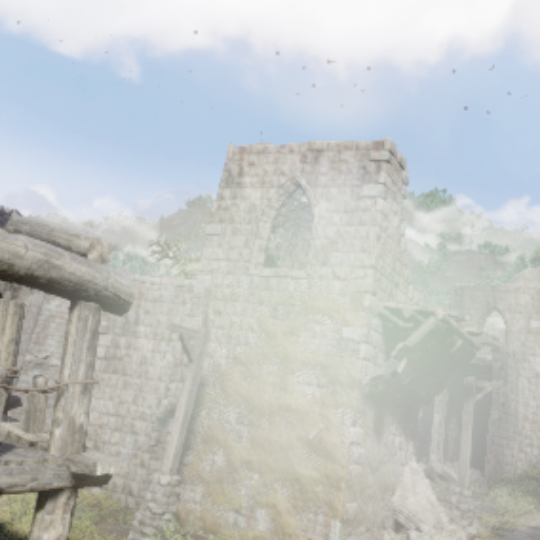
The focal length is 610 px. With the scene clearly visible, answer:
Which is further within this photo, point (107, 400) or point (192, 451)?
point (107, 400)

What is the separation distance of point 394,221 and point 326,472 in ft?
24.0

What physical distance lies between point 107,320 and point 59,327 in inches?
248

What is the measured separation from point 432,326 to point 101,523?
10531 millimetres

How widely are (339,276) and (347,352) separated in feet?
7.04

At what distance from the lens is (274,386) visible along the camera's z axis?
17911mm

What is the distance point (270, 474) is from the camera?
17299mm

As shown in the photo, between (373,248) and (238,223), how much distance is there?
4830 millimetres

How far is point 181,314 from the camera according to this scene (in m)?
21.8

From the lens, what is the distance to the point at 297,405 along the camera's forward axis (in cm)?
1743

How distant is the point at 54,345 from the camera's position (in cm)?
2849

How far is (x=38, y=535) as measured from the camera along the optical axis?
797 cm

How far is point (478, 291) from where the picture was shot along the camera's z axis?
39860 mm

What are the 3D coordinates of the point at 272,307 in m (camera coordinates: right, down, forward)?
(0.17, 0.96, 18.66)

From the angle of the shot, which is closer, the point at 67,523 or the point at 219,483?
the point at 67,523

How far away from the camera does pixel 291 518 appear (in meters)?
16.7

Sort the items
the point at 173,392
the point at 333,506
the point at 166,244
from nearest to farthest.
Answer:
the point at 333,506 < the point at 173,392 < the point at 166,244

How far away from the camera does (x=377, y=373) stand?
16693mm

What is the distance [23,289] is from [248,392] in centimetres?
891

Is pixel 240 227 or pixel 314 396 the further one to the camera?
pixel 240 227

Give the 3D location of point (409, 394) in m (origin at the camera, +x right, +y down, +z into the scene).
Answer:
(4.30, 3.61, 19.07)

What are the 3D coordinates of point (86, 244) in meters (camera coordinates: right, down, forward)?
(-2.49, -0.43, 8.86)

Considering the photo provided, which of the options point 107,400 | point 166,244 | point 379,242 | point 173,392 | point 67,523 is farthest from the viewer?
point 166,244
